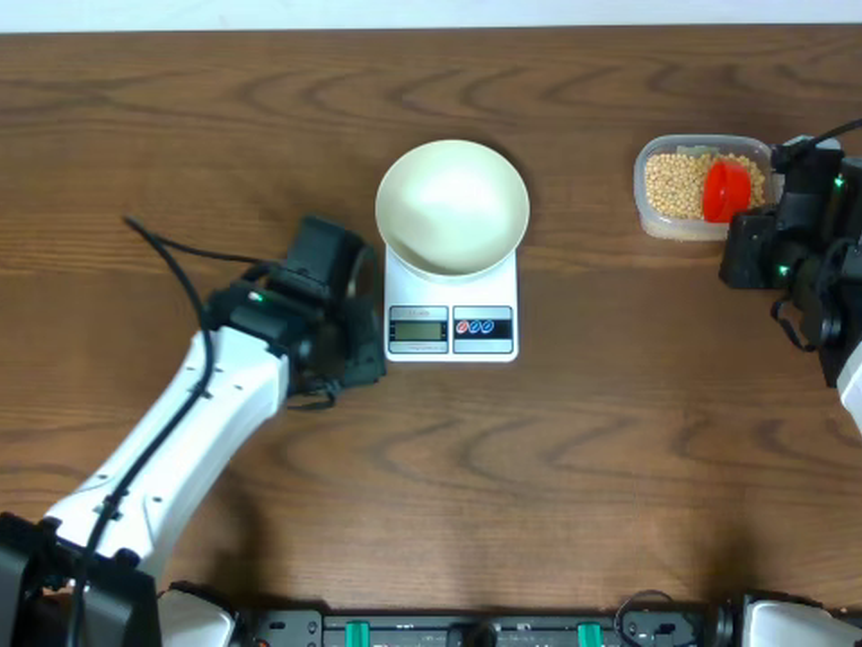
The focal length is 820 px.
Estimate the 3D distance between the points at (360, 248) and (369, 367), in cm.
12.4
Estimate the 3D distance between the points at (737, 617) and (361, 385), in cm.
38.0
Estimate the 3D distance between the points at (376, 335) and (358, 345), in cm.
1.9
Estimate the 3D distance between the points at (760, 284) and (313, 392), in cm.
41.1
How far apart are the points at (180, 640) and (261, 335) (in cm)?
23.1
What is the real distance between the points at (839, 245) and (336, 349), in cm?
39.7
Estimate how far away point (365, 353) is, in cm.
73.9
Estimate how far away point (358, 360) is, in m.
0.740
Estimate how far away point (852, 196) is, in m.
0.596
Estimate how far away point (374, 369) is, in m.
0.735
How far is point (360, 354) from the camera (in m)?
0.740
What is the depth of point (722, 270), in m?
0.727
